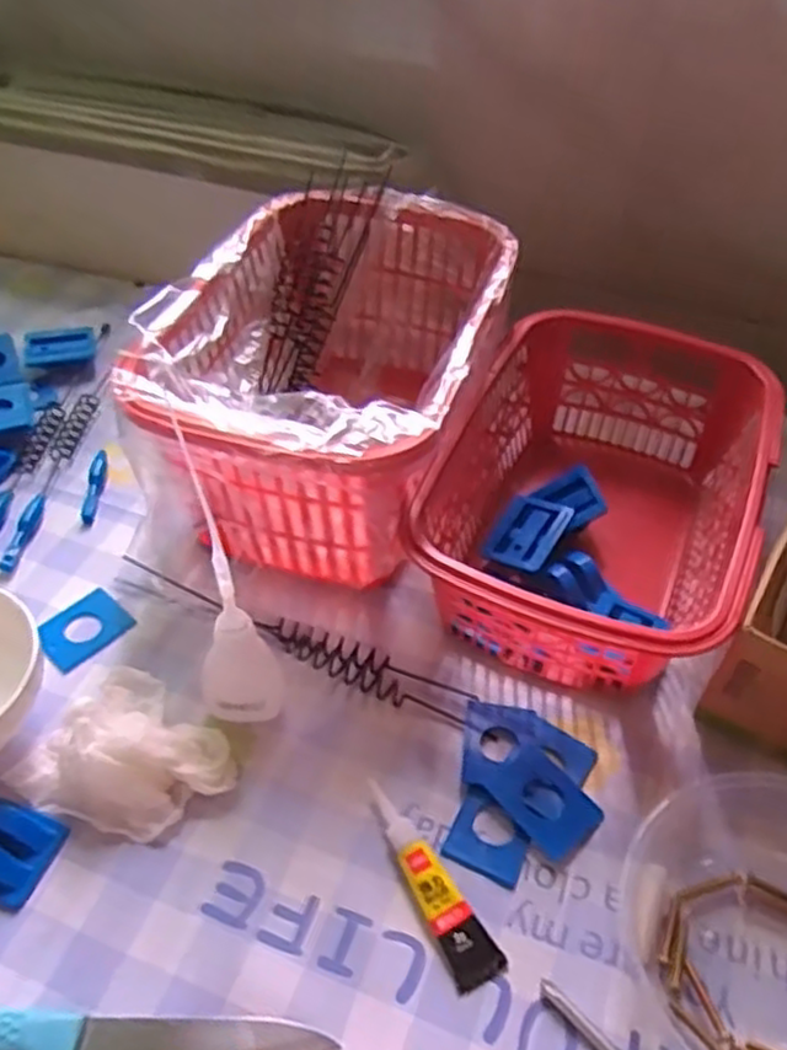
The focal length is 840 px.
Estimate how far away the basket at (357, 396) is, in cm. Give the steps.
Opposite edges: (395, 190), (233, 558)
True size ≈ 22.0 cm
Apparent size = sqrt((395 - 233)^2 + (558 - 190)^2) = 402 px
Distance from the camera = focal length * true size / apparent size = 840 * 22.0 / 402 = 46.0 cm
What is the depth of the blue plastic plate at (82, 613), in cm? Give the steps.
Opposite edges: (45, 656), (120, 605)
True size ≈ 4.5 cm
Apparent size = sqrt((120 - 45)^2 + (656 - 605)^2) = 91 px
Distance from the camera = focal length * true size / apparent size = 840 * 4.5 / 91 = 41.5 cm
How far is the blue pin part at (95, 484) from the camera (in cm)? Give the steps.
Opposite edges: (103, 450), (87, 528)
True size ≈ 4.6 cm
Apparent size = sqrt((103 - 87)^2 + (528 - 450)^2) = 80 px
Distance from the camera = focal length * true size / apparent size = 840 * 4.6 / 80 = 48.3 cm
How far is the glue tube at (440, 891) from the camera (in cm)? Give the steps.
Opposite edges: (374, 781), (479, 988)
True size ≈ 9.2 cm
Apparent size = sqrt((479 - 374)^2 + (988 - 781)^2) = 232 px
Distance from the camera = focal length * true size / apparent size = 840 * 9.2 / 232 = 33.3 cm
